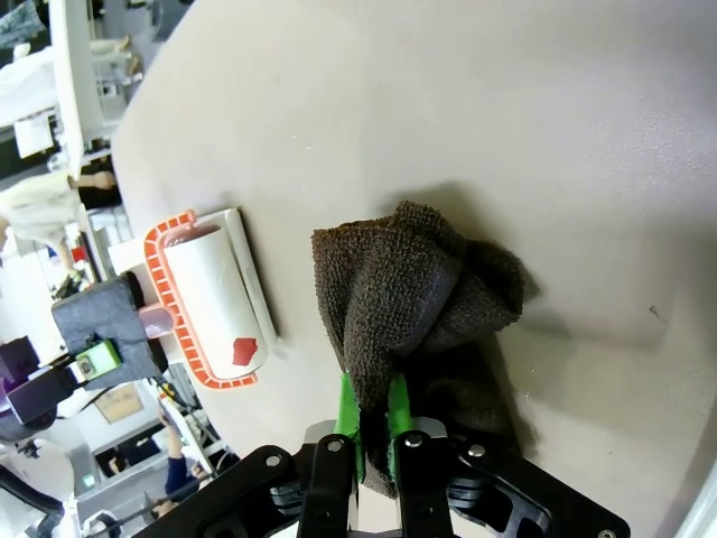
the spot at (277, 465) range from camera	9.2 cm.
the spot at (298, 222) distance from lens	23.1 cm.
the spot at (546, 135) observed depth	11.0 cm.
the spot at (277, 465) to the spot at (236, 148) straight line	21.9 cm.
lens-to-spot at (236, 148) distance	25.6 cm.
